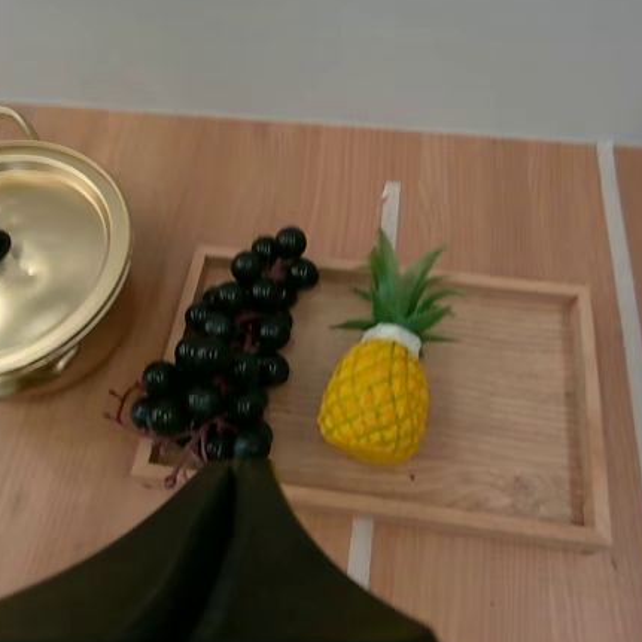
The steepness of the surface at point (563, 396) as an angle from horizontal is 1 deg.
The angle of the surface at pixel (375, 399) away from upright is 83 deg.
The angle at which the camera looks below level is 62 deg.
